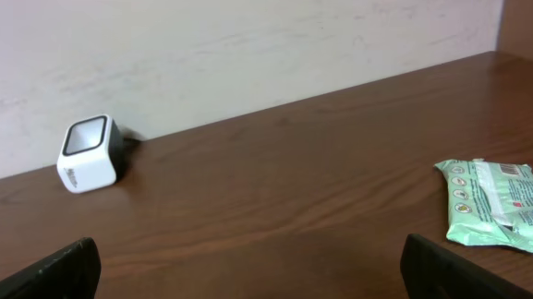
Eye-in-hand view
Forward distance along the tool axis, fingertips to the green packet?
162 millimeters

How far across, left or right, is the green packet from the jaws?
right: 228 millimeters

